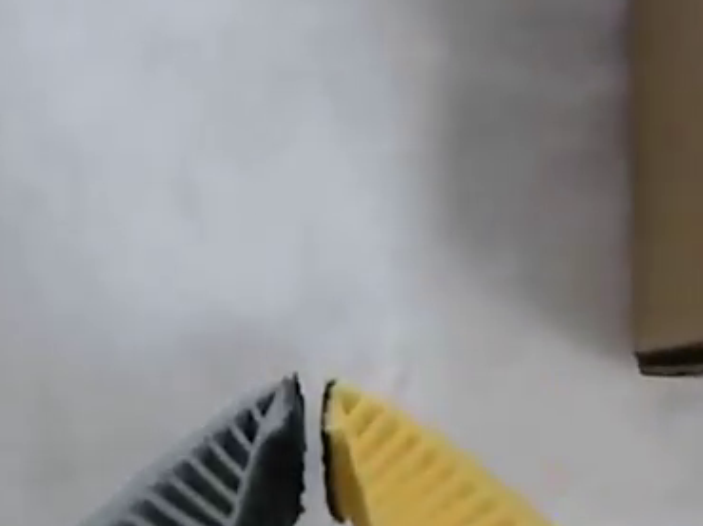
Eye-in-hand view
From where the picture was taken, the point at (325,287) is about 16.5 cm away.
The camera is separated from the point at (601,375) by 16.1 cm.
The depth at the point at (455,215) is 16.7 cm.
